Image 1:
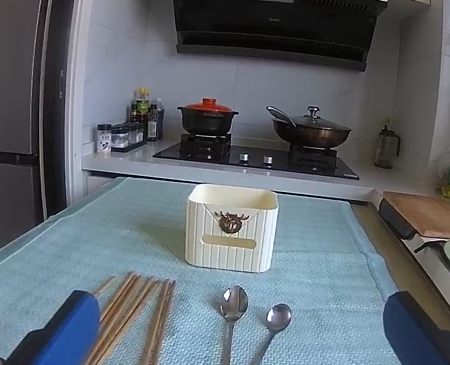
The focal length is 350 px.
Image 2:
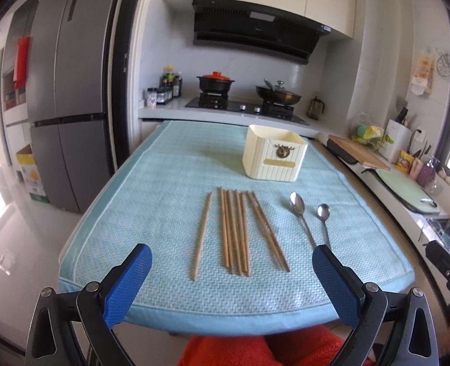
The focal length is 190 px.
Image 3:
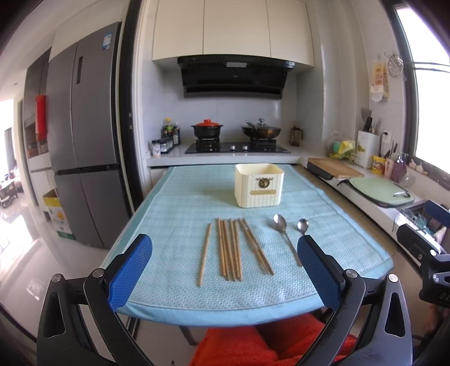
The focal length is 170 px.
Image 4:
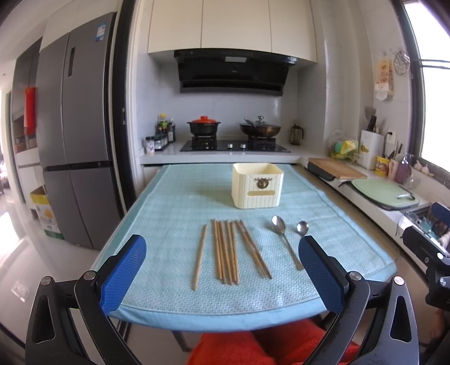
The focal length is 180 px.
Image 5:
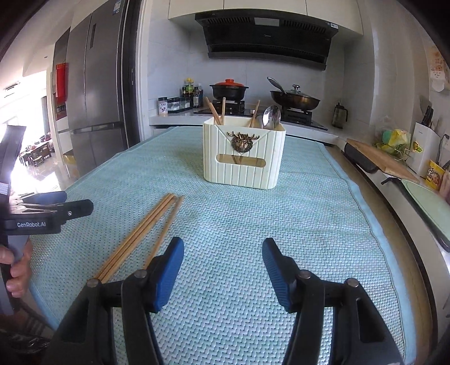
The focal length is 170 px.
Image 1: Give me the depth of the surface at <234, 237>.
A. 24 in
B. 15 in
A.

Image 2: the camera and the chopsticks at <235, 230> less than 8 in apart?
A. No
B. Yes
A.

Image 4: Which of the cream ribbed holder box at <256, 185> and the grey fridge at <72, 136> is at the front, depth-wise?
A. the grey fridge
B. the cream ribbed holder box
B.

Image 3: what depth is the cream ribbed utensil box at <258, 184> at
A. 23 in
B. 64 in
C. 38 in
A.

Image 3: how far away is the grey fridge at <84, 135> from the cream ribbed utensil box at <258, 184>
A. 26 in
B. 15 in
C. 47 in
C.

